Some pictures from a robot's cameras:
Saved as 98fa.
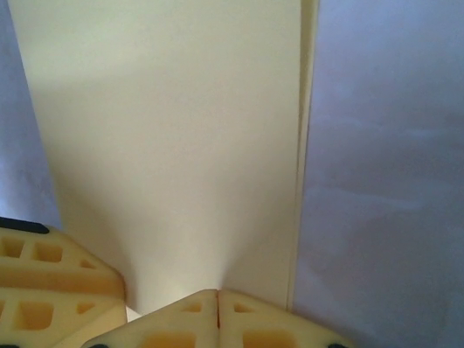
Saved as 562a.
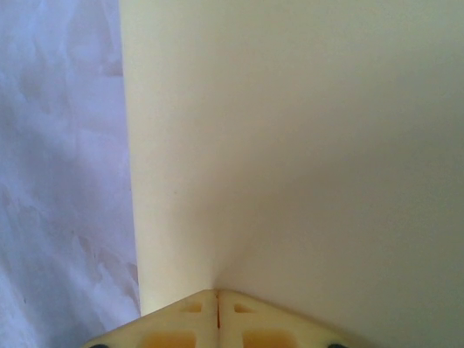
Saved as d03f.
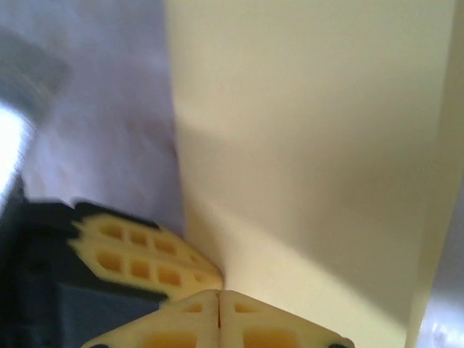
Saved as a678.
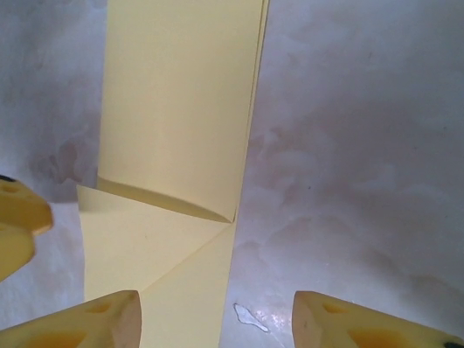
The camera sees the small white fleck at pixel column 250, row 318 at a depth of 13.6cm.
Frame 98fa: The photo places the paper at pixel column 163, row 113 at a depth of 9.5cm.
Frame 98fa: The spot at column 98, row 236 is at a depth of 12.8cm.
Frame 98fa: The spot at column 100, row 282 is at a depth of 11.8cm.
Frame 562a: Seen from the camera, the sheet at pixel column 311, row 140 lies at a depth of 7.0cm.
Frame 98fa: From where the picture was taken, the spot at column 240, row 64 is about 7.7cm away.
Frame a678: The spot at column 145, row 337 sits 17.9cm from the camera.
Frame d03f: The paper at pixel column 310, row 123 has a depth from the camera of 11.8cm.
